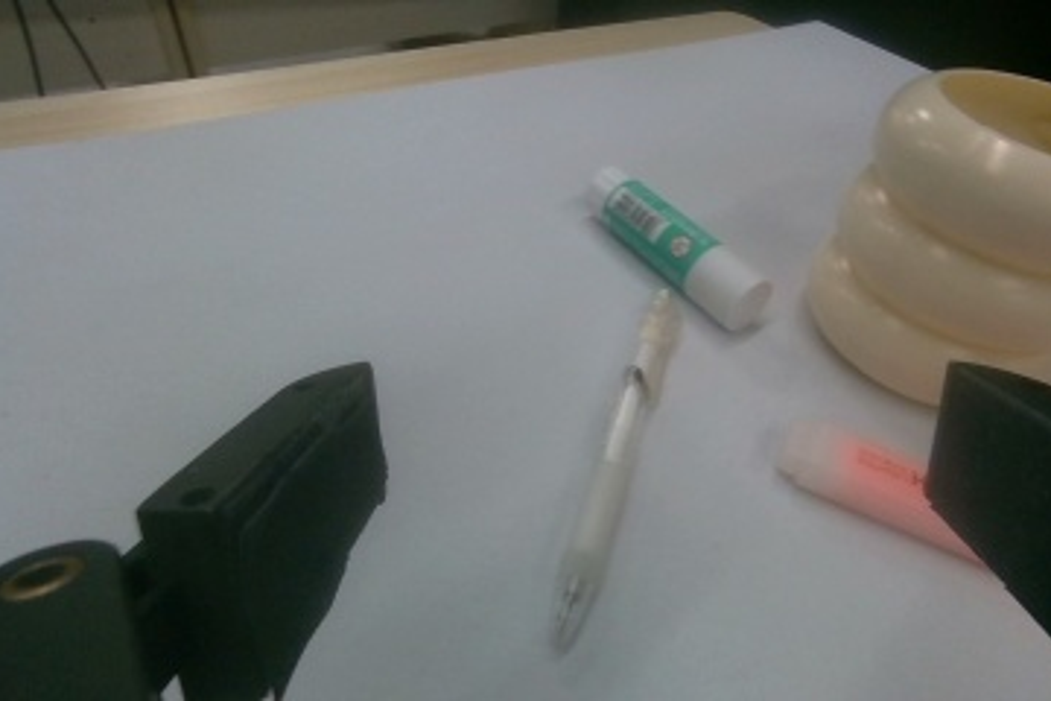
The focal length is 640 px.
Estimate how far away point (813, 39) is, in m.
0.563
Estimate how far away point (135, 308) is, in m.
0.222
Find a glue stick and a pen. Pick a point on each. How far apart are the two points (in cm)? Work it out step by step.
Glue stick: pixel (664, 238), depth: about 26.5 cm
Pen: pixel (582, 565), depth: about 17.8 cm
Gap in the image plane: about 11.2 cm
Depth gap = 26.5 - 17.8 = 8.7 cm
Distance = sqrt(gap in the image plane^2 + depth gap^2) = sqrt(11.2^2 + 8.7^2) = 14.2 cm
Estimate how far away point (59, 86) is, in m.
1.103
